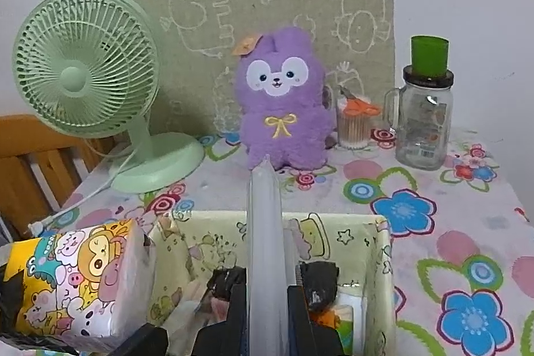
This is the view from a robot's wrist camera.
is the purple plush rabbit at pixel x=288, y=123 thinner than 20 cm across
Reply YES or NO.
YES
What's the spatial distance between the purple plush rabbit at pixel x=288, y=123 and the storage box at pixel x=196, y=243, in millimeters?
242
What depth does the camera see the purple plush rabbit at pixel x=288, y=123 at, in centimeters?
48.6
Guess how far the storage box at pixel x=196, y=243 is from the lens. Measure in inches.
12.7
